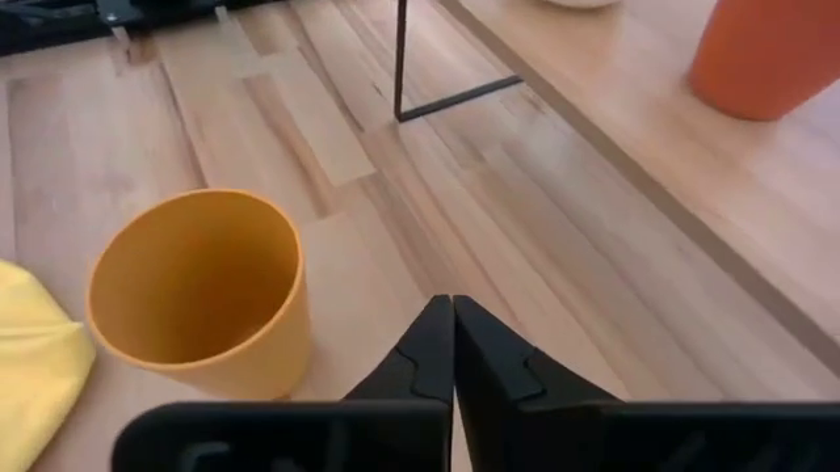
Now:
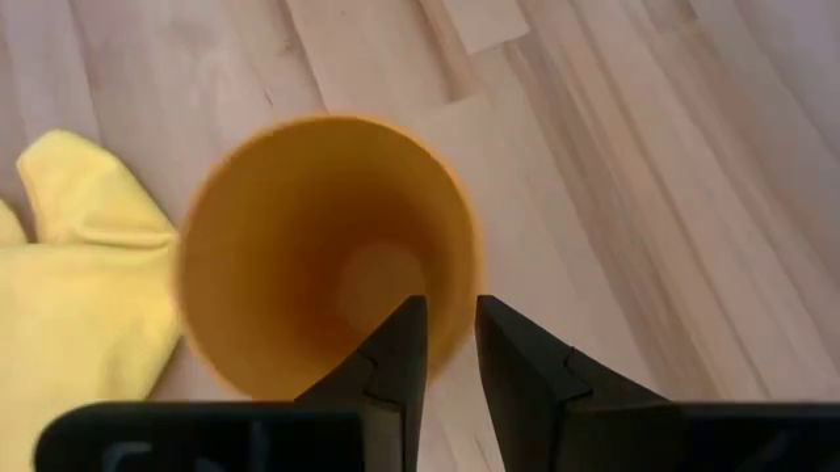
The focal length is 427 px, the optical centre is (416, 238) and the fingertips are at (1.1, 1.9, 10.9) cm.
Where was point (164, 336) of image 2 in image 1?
[47, 416]
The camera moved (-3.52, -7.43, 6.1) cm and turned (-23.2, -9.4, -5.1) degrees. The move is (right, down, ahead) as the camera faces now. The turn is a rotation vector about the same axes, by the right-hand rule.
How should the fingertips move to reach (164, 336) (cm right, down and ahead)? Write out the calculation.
Same point in image 1: (47, 416)
Lens distortion: small
Corrected for the turn = (47, 416) rotated by (23.2, 9.4, 5.1) degrees = (167, 200)
Parallax in y = 200 - 336 = -136 px
Pixels from centre = 200 - 238 = -38 px
Depth = (focal length · move down - pixels from centre · move ahead) / parallax = (427 · (-7.43) - (-38) · 6.1) / (-136) = (-3172.61 - (-231.8)) / (-136) = -2940.81 / (-136) = 21.6 cm
Right of the camera = (x - centre x) · depth / focal length = (164 - 416) · 21.6 / 427 = -12.7 cm
Down from the camera = (y - centre y) · depth / focal length = (336 - 238) · 21.6 / 427 = 5.0 cm
From the fingertips = (right, down, depth) - fingertips = (-12.7, 5.0, 21.6) - (1.1, 1.9, 10.9) = (-13.8, 3.1, 10.7) cm
Is that point where the fingertips would close? no
